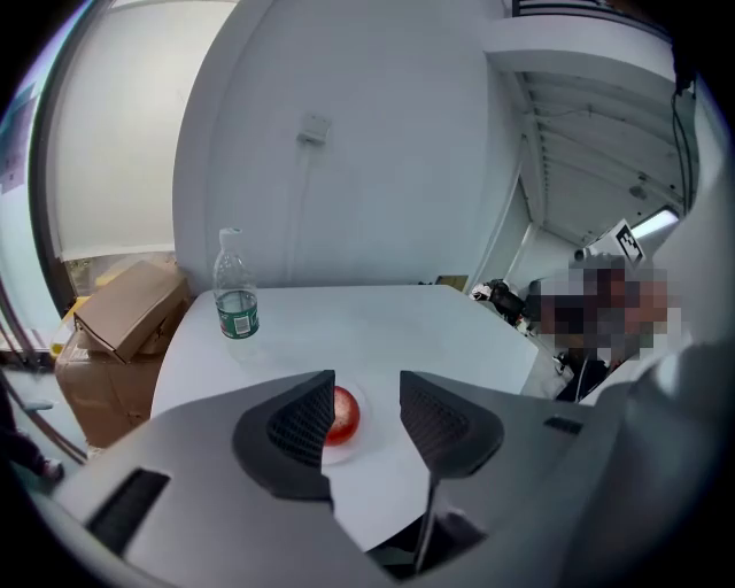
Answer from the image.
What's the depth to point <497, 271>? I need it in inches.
129.3 inches

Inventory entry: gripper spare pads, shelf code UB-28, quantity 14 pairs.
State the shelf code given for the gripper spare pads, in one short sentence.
The shelf code is UB-28.

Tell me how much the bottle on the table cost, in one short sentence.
I can't tell what the bottle cost from a photo.

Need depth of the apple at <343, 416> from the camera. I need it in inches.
7.3 inches

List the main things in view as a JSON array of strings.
["gripper jaws", "round red object", "clear plastic bottle", "white table", "cardboard boxes", "window blind", "white wall"]

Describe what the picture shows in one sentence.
A two-jawed gripper reaches over a white table towards a round red object, with a clear plastic bottle further back and cardboard boxes off to the left.

